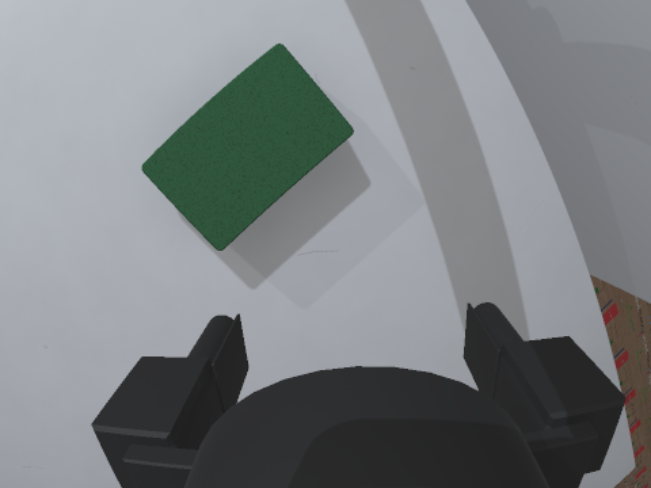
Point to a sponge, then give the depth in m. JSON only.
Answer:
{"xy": [247, 147], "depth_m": 0.242}

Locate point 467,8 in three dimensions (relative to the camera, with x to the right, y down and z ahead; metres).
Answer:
(0.103, -0.179, 0.273)

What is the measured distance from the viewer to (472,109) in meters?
0.293

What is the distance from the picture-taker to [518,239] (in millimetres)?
328

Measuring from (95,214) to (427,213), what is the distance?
0.241 metres

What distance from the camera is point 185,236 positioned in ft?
0.921

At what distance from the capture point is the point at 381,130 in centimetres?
28.7

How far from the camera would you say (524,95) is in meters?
0.762

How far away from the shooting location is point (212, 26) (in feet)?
0.816

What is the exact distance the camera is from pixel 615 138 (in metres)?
0.587

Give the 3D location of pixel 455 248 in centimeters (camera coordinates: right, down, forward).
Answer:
(10.1, 0.3, 31.9)

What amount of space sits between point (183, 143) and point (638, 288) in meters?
0.945

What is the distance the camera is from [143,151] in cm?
26.1
